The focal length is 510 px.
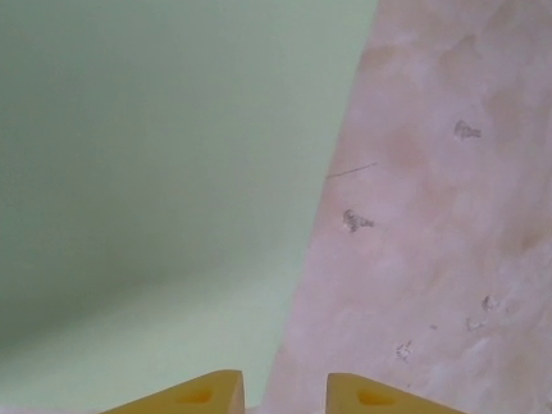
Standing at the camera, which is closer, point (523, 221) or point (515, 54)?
point (515, 54)

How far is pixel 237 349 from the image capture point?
0.139 m

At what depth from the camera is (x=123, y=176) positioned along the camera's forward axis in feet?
0.375

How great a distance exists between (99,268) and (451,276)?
4.85 inches

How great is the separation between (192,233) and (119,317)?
2.6 cm

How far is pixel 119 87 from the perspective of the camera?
0.110 metres

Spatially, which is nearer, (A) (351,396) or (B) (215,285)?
(A) (351,396)

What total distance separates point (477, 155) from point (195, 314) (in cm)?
11.2

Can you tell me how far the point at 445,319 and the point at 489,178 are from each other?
54 mm

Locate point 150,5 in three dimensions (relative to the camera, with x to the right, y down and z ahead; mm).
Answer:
(-27, -44, 110)

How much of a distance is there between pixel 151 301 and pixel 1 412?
4.0cm

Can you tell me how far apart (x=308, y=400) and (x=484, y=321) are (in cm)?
8.4

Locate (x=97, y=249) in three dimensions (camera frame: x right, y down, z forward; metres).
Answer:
(-0.040, 0.010, 0.114)

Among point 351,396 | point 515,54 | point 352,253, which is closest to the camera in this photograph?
point 351,396

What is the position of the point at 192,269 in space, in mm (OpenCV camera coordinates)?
(-21, 16, 128)

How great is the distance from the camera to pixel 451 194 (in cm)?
17.2

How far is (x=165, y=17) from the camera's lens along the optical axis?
0.112m

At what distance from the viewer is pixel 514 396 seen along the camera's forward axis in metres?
0.219

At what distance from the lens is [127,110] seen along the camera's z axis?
0.368 ft

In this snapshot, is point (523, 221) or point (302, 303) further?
point (523, 221)

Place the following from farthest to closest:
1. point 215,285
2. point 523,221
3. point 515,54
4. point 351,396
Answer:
1. point 523,221
2. point 515,54
3. point 215,285
4. point 351,396

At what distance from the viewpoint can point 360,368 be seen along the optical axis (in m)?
0.165

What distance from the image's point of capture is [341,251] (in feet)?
0.497
